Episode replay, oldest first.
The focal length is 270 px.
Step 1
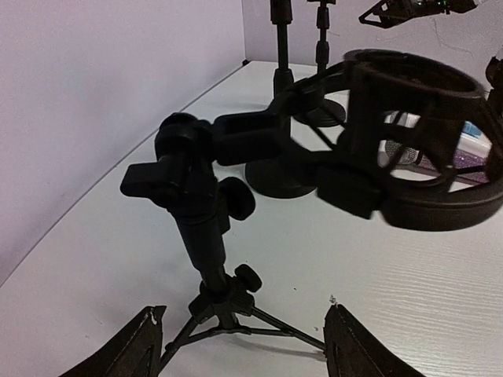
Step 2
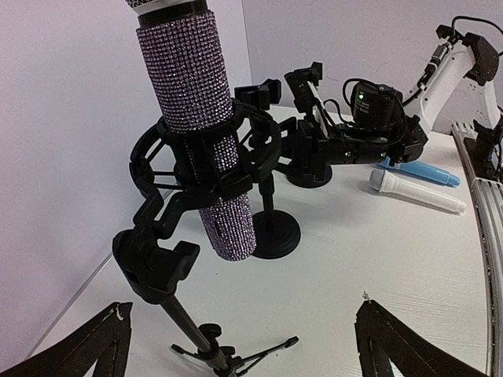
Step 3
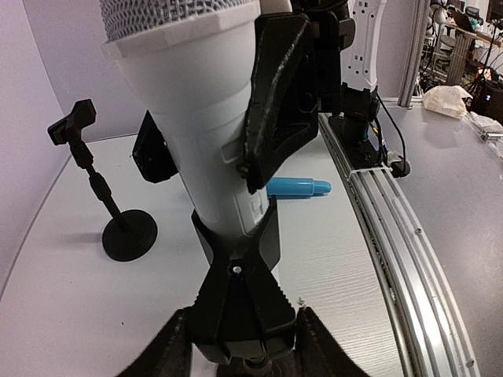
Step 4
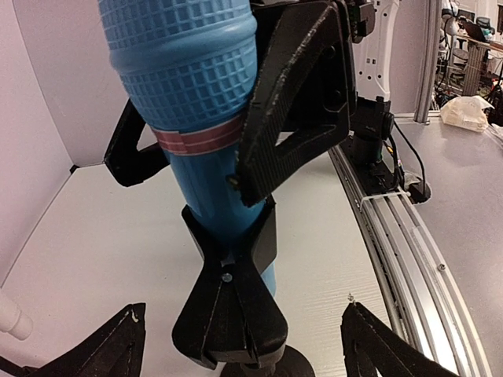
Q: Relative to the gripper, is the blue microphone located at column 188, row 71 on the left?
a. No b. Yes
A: b
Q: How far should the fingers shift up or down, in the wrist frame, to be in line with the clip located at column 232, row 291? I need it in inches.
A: Up 0.5 in
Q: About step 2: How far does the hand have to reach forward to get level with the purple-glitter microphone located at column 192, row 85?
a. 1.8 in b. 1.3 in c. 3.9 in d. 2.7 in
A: d
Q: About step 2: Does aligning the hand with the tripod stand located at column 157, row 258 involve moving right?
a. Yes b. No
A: b
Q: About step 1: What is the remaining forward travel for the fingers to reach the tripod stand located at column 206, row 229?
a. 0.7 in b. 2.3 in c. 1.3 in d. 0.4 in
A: c
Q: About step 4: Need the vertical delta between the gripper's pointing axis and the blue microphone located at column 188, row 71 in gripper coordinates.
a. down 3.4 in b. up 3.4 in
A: b
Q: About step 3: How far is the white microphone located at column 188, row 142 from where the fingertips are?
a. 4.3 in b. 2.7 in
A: b
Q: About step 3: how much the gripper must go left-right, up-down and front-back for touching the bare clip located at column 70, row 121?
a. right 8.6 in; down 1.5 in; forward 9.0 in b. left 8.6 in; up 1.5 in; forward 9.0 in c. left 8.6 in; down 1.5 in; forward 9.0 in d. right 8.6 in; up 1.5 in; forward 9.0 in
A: b
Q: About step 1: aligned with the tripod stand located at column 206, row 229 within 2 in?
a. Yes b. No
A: a
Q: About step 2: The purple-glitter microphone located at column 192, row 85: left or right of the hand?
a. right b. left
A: b
